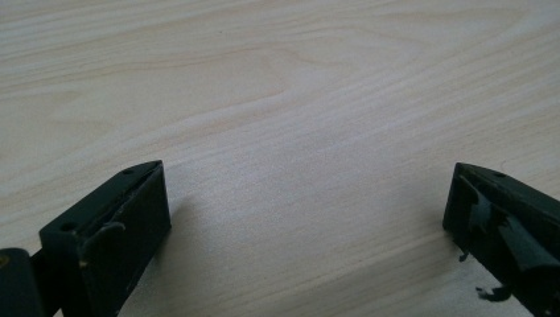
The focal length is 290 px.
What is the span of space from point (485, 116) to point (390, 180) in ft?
0.168

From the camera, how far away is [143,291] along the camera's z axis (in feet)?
0.279

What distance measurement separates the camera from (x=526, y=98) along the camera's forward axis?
0.387ft

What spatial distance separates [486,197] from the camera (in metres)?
0.071

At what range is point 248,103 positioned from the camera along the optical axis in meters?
0.118

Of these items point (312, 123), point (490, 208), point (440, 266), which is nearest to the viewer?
point (490, 208)

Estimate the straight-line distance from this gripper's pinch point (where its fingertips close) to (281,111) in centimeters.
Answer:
2.7

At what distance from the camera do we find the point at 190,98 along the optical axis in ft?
0.391

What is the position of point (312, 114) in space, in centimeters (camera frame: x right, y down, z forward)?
(1.4, -1.8, 11.6)

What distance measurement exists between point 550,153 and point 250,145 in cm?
11.2

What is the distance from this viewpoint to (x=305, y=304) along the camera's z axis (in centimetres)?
8.6

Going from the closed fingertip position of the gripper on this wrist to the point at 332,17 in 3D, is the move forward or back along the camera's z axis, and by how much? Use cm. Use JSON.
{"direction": "forward", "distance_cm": 2.8}

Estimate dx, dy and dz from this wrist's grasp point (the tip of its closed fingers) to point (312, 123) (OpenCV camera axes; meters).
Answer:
(0.003, -0.020, 0.001)

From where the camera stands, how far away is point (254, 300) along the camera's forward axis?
0.284 ft

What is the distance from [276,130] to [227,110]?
2.2 centimetres

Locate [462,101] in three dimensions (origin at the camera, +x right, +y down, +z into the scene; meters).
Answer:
(0.077, -0.024, 0.118)

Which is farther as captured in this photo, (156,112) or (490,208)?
(156,112)

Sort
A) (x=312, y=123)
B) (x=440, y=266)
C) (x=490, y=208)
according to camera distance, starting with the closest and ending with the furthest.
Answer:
(x=490, y=208), (x=440, y=266), (x=312, y=123)

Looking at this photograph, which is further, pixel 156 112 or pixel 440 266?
pixel 156 112

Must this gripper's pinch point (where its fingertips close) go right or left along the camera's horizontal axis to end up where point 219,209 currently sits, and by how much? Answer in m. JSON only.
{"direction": "left", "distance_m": 0.031}

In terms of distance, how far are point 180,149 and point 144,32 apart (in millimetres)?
69

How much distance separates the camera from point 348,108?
117mm

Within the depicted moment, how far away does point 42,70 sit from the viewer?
0.126 meters

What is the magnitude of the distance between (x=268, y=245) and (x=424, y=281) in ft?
0.165

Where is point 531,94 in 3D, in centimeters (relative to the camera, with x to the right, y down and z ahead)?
(10.6, -2.7, 11.9)
